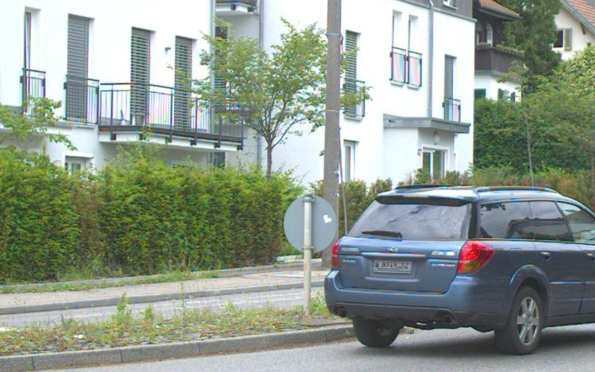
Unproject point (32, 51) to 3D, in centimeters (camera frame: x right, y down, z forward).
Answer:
(-553, -278, 4577)

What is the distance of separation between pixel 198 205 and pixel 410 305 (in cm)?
1910

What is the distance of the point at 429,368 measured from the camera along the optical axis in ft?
60.6

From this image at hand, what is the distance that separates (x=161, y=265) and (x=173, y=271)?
1.24 ft

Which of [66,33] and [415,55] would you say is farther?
[415,55]

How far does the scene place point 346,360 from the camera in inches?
761

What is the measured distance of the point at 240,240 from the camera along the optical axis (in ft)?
127

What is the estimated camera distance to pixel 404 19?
207 feet

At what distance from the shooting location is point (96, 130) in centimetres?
4820

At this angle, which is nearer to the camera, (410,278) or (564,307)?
(410,278)

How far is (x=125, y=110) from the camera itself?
4934 centimetres

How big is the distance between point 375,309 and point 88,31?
29662 millimetres

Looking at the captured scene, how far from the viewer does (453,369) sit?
1828cm

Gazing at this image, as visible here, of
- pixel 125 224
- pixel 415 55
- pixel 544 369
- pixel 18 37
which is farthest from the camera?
pixel 415 55

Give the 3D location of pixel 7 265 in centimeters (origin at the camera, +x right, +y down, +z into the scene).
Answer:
(-443, 120, 3344)

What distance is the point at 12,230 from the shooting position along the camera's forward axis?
3354 centimetres

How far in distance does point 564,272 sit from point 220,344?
3.24 meters

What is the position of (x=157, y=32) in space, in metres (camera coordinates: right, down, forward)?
(-3.27, -3.54, 51.03)

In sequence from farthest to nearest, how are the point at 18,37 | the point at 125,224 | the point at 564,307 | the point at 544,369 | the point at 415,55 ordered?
the point at 415,55 → the point at 18,37 → the point at 125,224 → the point at 564,307 → the point at 544,369

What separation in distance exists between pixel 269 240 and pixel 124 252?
4.33m

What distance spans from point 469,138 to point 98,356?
47.4 metres

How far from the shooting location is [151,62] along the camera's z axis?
50.9 meters

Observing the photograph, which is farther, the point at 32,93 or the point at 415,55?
the point at 415,55
